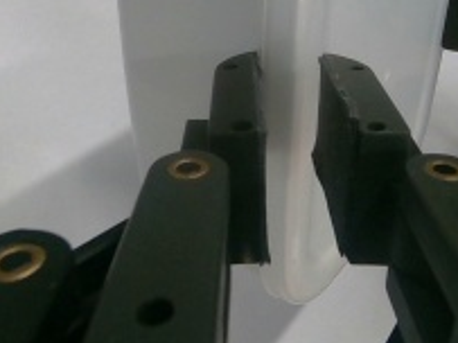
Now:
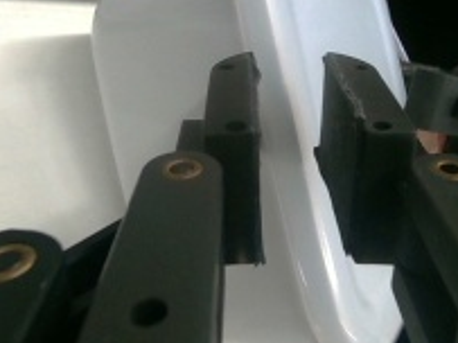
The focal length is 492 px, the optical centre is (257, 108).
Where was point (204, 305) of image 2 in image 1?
on the gripper
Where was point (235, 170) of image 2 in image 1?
on the gripper
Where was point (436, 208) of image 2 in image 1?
on the gripper
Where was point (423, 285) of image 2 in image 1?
on the gripper
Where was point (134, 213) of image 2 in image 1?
on the gripper
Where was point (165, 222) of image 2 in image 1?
on the gripper
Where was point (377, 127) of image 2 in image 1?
on the gripper
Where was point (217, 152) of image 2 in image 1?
on the gripper
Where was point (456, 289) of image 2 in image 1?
on the gripper
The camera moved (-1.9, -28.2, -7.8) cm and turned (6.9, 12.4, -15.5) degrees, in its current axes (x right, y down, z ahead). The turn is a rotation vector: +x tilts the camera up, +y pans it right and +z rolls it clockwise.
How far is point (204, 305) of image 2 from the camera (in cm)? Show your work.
Same point in image 1: it moves with the camera, so can't triangulate
Depth by eye ~ 5.0 cm
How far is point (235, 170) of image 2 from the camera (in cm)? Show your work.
Same point in image 1: it moves with the camera, so can't triangulate
Depth by eye ~ 8.1 cm
